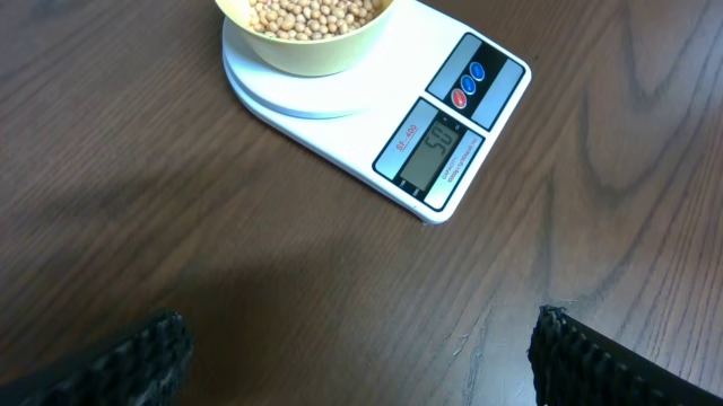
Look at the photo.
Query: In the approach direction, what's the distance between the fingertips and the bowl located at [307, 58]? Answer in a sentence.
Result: The fingertips would draw even with the bowl located at [307, 58] after a forward move of 161 mm.
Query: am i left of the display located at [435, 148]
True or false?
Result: True.
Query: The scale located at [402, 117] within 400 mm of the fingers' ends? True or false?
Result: True.
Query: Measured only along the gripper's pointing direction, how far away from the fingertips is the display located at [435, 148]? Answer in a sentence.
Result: Only counting the approach direction, the display located at [435, 148] is forward of the fingertip plane by 172 mm.
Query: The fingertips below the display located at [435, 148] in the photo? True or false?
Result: True.
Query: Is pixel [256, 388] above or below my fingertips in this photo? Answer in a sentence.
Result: In the photo, pixel [256, 388] is below the fingertips.
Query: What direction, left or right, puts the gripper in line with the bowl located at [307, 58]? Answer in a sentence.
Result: To bring the tool in line with the bowl located at [307, 58], nudge it left.
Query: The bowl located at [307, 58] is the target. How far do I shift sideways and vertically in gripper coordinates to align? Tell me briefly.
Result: Move 32 mm left and 54 mm up.
